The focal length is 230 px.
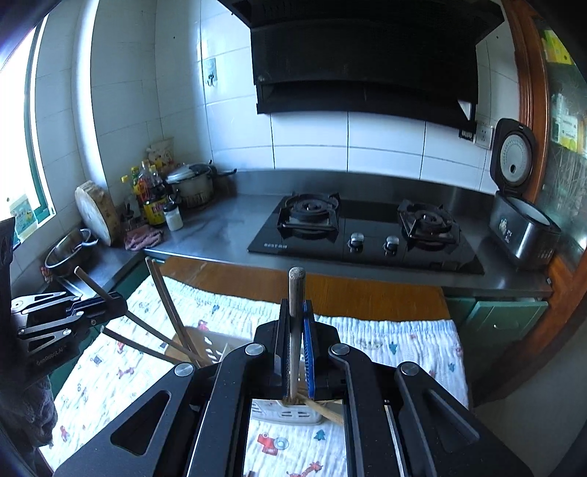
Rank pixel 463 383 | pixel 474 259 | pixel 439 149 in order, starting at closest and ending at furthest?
pixel 463 383 < pixel 474 259 < pixel 439 149

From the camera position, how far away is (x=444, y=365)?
0.304 metres

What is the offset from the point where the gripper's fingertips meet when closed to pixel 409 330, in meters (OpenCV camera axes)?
(0.230, 0.122, 0.254)

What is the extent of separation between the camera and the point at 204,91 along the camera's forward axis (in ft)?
2.724

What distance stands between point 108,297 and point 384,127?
3.222 feet

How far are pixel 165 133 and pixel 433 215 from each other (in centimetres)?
136.8

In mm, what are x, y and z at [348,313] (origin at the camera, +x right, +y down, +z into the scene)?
(115, 131, 446)

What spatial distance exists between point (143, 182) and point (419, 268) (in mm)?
1058

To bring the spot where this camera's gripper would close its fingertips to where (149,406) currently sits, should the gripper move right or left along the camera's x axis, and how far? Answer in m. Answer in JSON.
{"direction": "left", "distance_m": 0.047}

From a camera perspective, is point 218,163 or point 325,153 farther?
point 218,163

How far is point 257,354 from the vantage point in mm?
77

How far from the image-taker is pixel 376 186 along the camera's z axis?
0.899 m

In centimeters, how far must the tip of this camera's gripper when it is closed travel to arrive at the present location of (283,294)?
37.9

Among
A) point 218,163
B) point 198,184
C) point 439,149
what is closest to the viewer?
point 439,149

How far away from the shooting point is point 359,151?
0.860 m

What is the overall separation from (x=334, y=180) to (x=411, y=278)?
56.6cm

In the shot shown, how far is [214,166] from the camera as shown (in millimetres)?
849

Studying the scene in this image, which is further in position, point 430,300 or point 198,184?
point 198,184

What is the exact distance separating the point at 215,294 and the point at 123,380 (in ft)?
0.993

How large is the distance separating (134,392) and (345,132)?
106.3 centimetres

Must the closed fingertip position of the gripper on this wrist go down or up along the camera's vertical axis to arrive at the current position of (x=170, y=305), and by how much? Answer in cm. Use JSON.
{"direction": "down", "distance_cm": 3.1}

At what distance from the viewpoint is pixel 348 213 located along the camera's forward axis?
33.28 inches

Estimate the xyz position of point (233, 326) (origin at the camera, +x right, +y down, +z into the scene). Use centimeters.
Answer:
(-11.8, 15.4, 42.6)

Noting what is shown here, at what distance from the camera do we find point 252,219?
2.780 ft

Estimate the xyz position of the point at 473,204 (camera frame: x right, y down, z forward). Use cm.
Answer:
(84.3, -21.3, 78.7)

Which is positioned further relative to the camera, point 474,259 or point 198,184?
point 198,184

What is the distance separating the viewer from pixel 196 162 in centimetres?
106.8
